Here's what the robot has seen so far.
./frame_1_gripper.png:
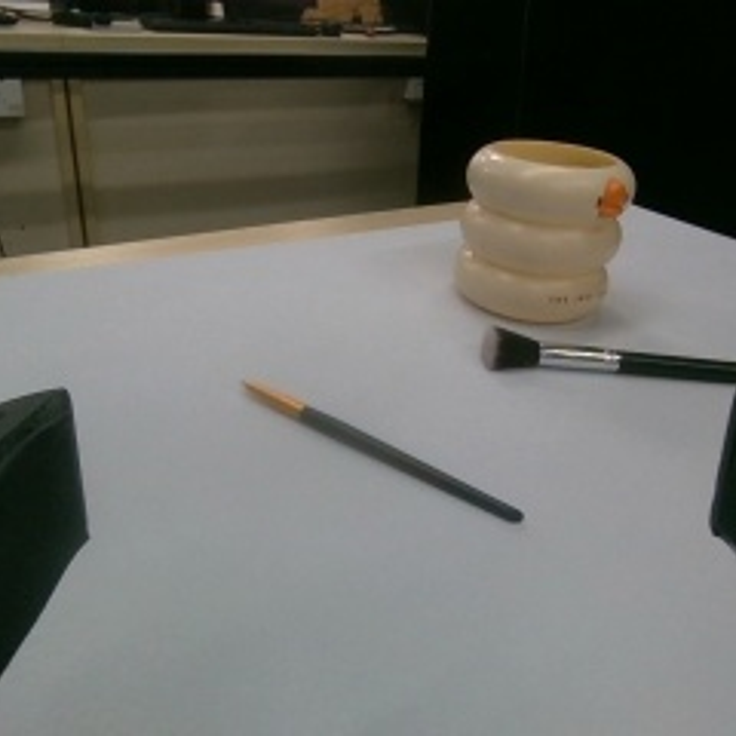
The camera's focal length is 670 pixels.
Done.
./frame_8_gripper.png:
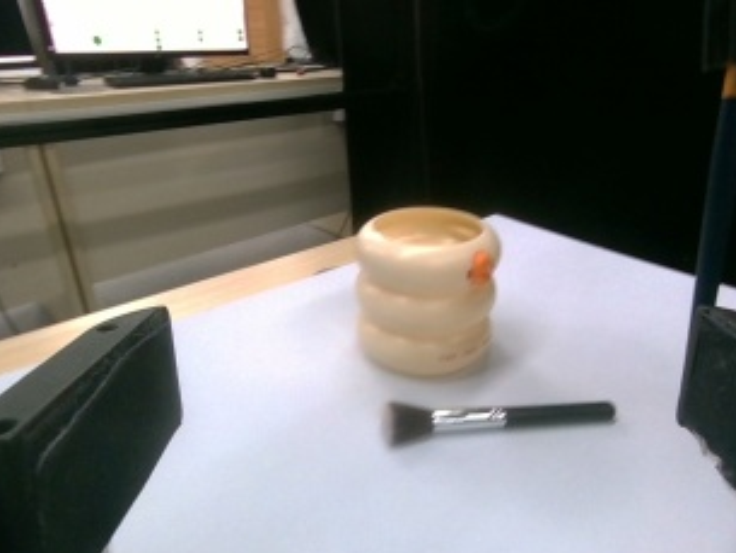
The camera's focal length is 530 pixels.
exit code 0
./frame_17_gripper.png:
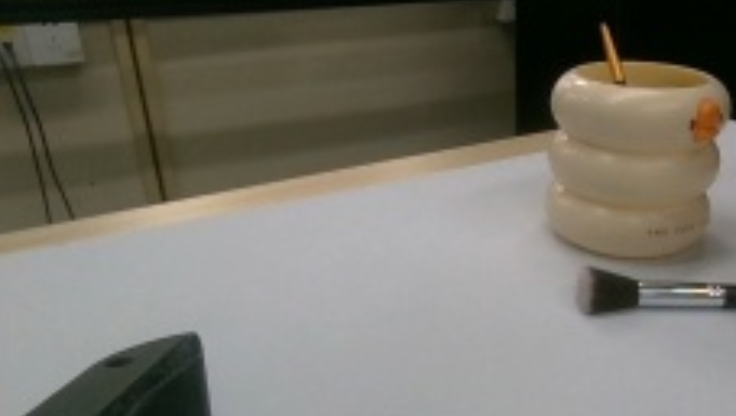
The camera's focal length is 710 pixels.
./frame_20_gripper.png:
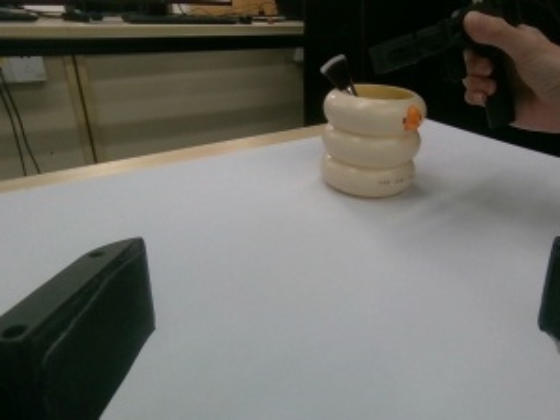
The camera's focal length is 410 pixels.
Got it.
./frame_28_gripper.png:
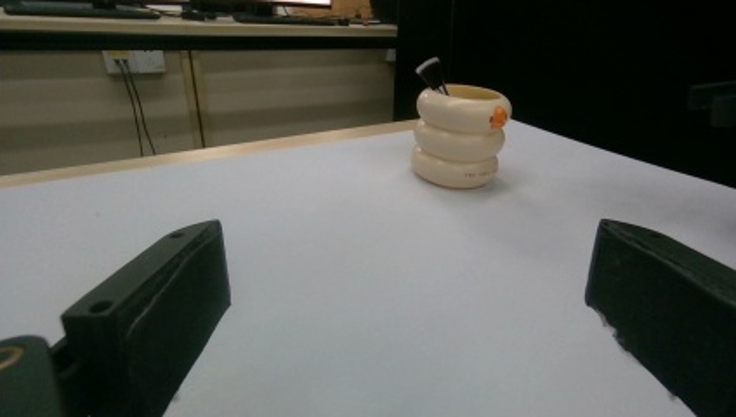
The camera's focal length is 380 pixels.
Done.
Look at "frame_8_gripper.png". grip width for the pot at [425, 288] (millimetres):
96
